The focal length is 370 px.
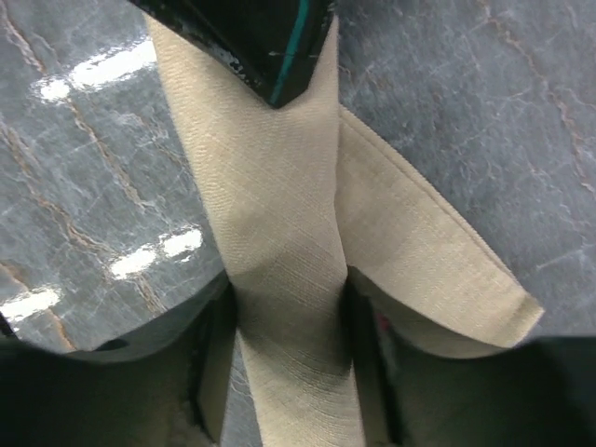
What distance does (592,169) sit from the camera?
153mm

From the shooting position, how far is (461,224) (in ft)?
0.509

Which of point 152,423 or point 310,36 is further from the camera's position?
point 310,36

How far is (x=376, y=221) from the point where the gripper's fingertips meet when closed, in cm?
4.2

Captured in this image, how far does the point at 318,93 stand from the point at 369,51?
0.037 metres

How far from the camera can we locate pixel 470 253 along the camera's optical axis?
15.9cm

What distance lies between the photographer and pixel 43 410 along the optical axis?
0.039m

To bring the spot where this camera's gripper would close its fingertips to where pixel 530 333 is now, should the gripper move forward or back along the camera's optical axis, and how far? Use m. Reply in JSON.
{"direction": "forward", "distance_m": 0.027}

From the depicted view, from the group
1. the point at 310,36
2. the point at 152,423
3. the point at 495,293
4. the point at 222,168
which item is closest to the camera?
the point at 152,423

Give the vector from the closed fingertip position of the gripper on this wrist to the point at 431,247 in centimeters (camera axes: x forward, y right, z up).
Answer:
(0.8, 6.0, 1.1)

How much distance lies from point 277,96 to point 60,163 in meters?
0.090

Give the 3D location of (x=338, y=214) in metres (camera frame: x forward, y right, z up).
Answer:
(0.148, 0.017, 0.004)

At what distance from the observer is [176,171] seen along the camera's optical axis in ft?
0.456

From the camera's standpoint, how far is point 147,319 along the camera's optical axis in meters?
0.157

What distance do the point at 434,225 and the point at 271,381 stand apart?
91 millimetres

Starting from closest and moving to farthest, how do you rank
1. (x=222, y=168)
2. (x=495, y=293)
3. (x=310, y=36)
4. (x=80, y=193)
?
(x=310, y=36) → (x=222, y=168) → (x=80, y=193) → (x=495, y=293)

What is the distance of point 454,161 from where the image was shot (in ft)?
0.481

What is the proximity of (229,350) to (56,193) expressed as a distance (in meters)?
0.089

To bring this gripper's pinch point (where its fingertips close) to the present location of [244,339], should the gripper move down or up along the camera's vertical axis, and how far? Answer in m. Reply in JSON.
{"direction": "down", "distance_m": 0.020}

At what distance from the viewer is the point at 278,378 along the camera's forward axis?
0.127 m

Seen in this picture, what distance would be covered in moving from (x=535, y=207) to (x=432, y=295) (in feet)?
0.190

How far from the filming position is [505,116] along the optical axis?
0.469ft

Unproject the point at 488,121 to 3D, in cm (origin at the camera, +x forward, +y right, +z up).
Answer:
(14.3, 7.6, 4.1)

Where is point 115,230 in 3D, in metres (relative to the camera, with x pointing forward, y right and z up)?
(0.144, -0.072, -0.002)

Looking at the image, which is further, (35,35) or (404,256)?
(404,256)

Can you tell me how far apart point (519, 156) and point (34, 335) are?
0.218 meters

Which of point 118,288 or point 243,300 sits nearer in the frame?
point 243,300
